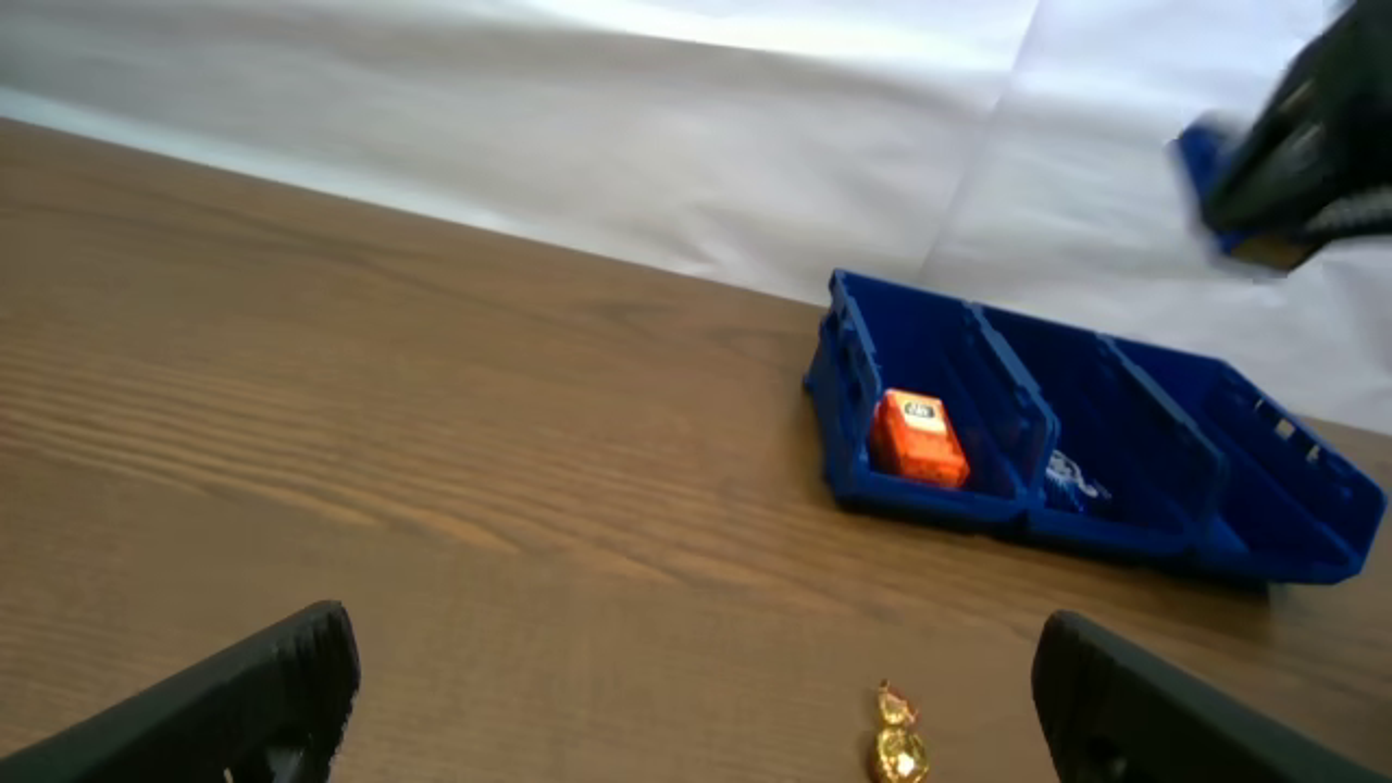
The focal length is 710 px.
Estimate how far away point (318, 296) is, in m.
0.459
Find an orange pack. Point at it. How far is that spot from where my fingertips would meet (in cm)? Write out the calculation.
Where the fingertips would meet: pixel (682, 654), depth ≈ 9.6 cm
Orange pack: pixel (916, 446), depth ≈ 38.5 cm
Forward = object depth - fingertip depth = 38.5 - 9.6 = 28.9 cm
Right of the fingertips ≈ 12.9 cm
Down from the fingertips ≈ -0.6 cm
Straight-line distance = √(forward² + right² + down²) = √(28.9² + 12.9² + (-0.6)²) = 31.7 cm
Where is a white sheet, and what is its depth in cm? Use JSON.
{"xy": [755, 142], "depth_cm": 54.3}
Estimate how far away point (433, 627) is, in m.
0.279
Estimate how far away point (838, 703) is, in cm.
29.2
